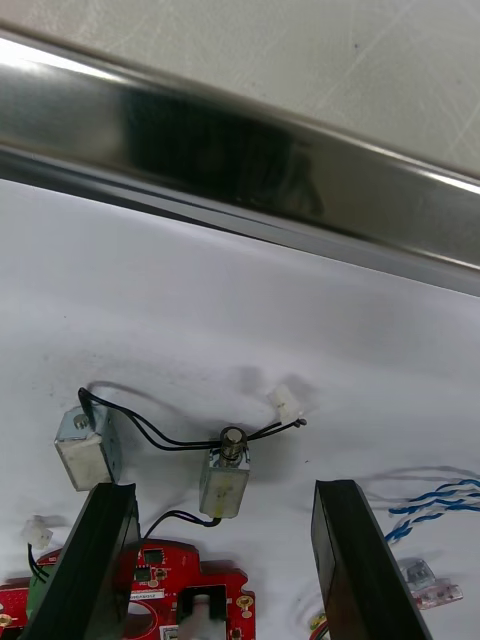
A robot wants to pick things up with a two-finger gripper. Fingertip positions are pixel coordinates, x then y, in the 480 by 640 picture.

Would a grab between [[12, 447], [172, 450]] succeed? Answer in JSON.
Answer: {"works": true}

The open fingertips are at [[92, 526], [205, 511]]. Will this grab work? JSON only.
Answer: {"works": false, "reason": "misses"}

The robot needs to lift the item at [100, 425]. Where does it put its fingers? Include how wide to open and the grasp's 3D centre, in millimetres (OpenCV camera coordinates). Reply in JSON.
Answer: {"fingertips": [[27, 451], [158, 439]], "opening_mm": 35, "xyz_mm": [-36, 36, 103]}

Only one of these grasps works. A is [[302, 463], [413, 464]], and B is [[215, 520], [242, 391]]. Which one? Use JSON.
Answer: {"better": "B", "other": "misses"}

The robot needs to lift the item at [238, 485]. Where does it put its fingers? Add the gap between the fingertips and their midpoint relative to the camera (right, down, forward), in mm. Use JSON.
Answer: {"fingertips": [[163, 460], [283, 463]], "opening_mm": 34, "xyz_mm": [-2, 42, 109]}

